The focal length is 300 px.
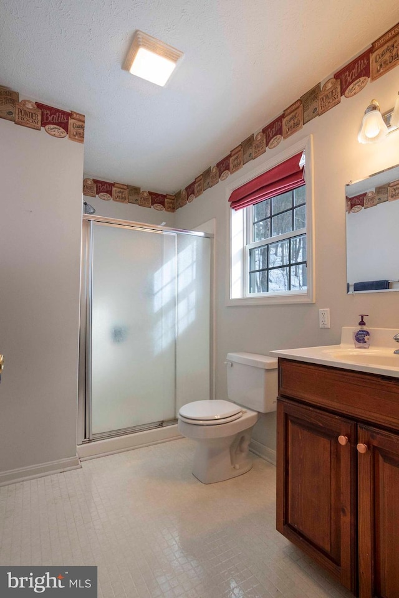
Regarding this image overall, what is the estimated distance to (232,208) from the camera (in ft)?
8.38

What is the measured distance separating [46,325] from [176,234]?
1.28 metres

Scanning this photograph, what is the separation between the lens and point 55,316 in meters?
2.04

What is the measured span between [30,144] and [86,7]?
899mm

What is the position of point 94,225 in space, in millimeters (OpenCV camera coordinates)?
(-789, -555, 2279)

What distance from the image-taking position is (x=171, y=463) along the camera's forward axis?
6.90 feet

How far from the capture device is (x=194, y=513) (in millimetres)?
1570

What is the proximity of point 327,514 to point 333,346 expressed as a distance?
0.77m

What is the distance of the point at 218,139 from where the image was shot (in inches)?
95.9

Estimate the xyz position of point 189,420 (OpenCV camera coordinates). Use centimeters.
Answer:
(-6, 73, 181)

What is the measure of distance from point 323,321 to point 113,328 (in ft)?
4.97

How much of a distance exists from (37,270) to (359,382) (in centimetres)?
193

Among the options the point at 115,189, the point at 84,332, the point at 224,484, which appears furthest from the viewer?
the point at 115,189

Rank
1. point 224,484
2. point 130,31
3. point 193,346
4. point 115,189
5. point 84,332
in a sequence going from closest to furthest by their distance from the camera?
point 130,31 < point 224,484 < point 84,332 < point 193,346 < point 115,189

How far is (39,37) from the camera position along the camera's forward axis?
1559 millimetres

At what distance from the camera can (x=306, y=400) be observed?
3.89 ft

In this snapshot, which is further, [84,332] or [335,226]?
[84,332]

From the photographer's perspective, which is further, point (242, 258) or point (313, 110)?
point (242, 258)

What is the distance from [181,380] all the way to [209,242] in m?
1.29

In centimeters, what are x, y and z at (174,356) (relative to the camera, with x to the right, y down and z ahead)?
(-22, 50, 265)

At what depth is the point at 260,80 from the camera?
180 centimetres

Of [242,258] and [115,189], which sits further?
[115,189]

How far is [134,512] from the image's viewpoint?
1577 mm
